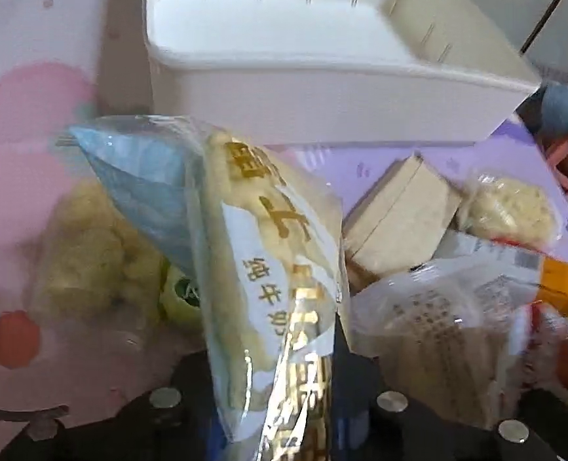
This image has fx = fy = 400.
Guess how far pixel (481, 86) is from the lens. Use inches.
10.3

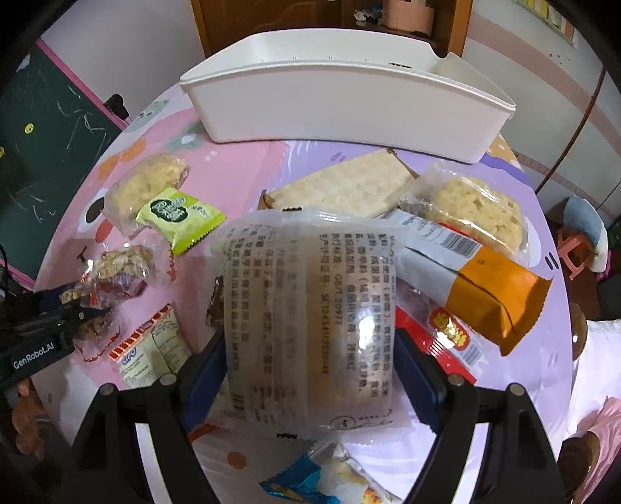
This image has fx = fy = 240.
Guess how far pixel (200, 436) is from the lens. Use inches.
4.2

